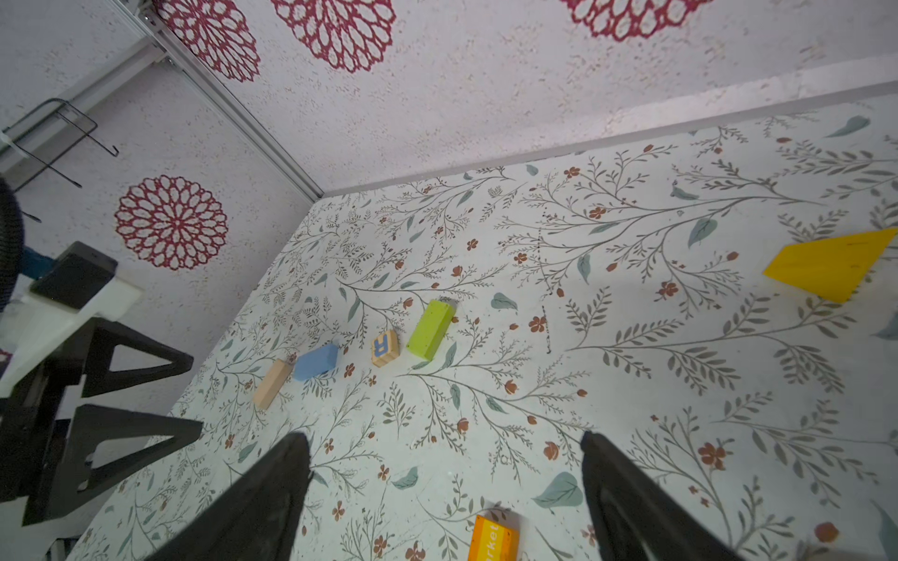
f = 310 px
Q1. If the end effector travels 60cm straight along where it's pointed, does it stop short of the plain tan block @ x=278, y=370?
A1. No.

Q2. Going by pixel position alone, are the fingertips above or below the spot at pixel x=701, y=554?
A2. Above.

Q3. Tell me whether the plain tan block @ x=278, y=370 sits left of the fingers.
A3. Yes.

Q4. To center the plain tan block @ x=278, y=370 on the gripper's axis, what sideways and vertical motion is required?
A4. 23.0cm to the left, 22.4cm down.

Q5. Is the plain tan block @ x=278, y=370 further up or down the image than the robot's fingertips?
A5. Up.

